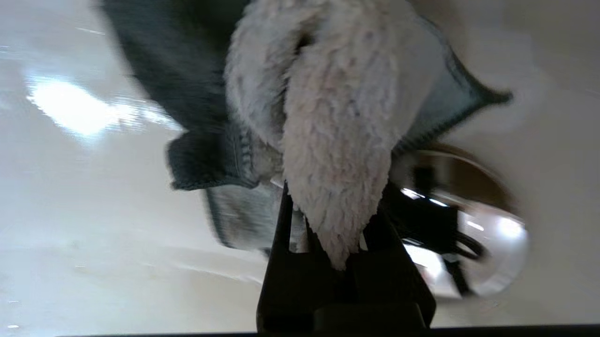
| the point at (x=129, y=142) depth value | 6.5 inches. |
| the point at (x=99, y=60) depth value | 6.1 inches. |
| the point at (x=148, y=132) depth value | 6.5 inches. |
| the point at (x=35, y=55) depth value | 6.2 inches. |
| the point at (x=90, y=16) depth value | 5.9 inches. |
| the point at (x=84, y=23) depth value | 5.9 inches. |
